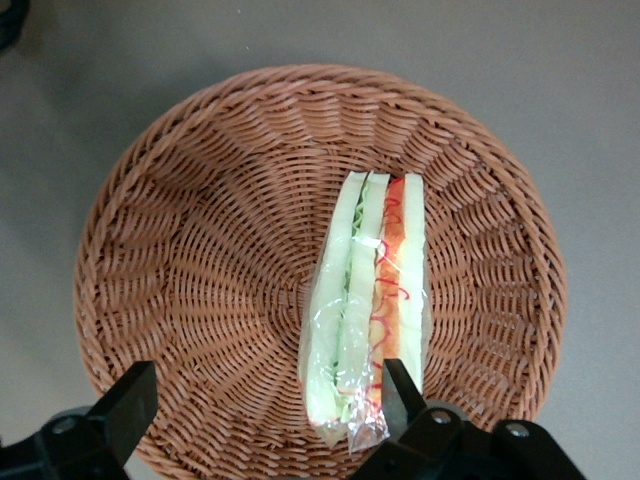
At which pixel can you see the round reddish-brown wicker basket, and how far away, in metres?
(199, 240), 0.267 metres

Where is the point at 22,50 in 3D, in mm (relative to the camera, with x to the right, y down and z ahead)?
(-202, -131, 260)

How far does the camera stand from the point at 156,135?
214 mm

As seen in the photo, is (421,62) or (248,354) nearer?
(421,62)

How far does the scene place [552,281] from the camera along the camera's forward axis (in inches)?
8.74

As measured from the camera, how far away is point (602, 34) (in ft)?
0.82

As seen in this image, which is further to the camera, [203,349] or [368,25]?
[203,349]

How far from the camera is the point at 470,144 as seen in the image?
20.8cm

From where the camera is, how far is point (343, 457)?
278 millimetres

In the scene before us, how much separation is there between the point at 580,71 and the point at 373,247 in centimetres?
19.2

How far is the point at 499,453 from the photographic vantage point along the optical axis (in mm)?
100

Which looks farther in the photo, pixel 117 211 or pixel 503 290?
pixel 503 290

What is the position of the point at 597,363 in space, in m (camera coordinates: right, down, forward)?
(0.204, 0.088, 0.286)

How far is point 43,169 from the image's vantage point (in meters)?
0.27

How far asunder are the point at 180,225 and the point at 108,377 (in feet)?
0.35

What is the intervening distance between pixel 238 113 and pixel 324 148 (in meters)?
0.06

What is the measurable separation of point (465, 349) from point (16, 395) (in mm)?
344

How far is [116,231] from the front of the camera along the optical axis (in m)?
0.23
